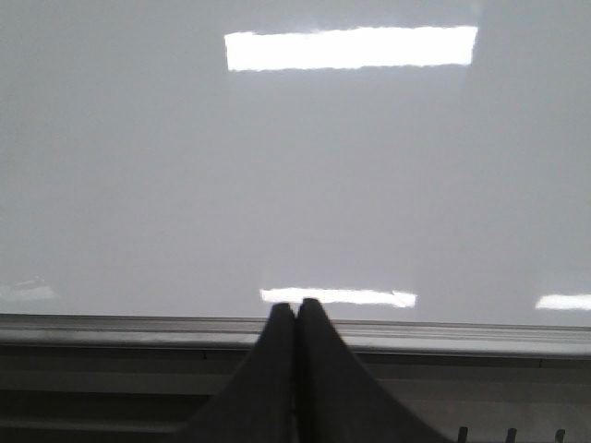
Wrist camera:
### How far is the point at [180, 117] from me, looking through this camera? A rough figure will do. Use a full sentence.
The z-distance from the camera to the point at [180, 117] is 0.35 m.

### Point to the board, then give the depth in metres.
[352, 48], 0.34 m

